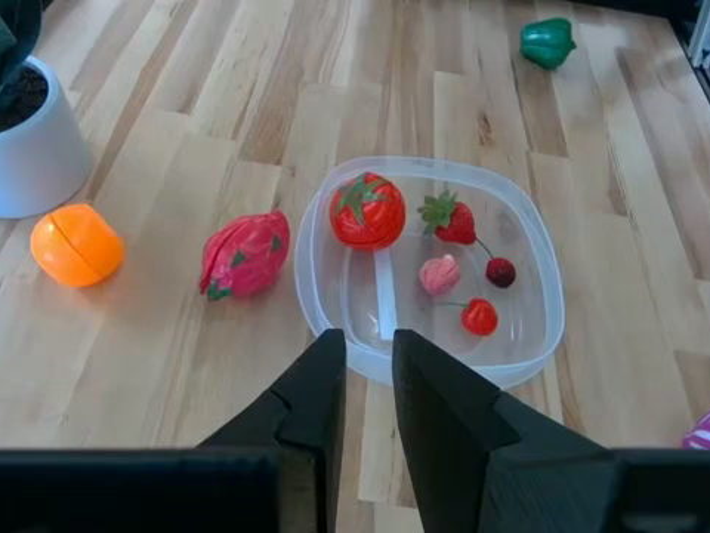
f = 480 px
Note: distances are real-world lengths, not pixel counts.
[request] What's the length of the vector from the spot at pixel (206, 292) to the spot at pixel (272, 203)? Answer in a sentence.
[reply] In the real scene, the spot at pixel (206, 292) and the spot at pixel (272, 203) are separated by 4.1 inches, point to point.
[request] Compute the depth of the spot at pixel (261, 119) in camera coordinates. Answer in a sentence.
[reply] The distance from the camera to the spot at pixel (261, 119) is 17.4 inches.
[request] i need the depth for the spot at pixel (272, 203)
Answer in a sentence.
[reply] The scene depth at the spot at pixel (272, 203) is 15.3 inches.
